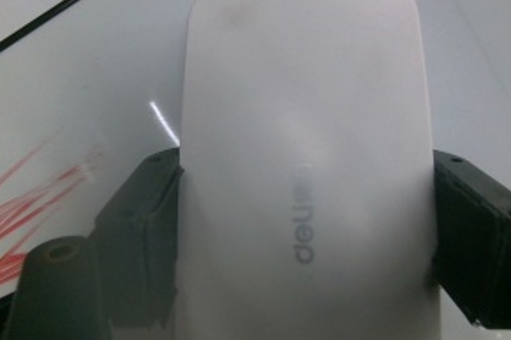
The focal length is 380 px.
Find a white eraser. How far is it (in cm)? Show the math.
Location: (307, 159)
Opposite edges: (182, 166), (432, 166)
Apparent size = 432 − 182 = 250 px
Actual size ≈ 5.7 cm
Depth = focal length × actual size / apparent size = 380 × 5.7 / 250 = 8.7 cm
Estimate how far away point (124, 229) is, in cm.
6.7
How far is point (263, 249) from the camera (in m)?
0.084
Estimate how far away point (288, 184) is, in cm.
8.6
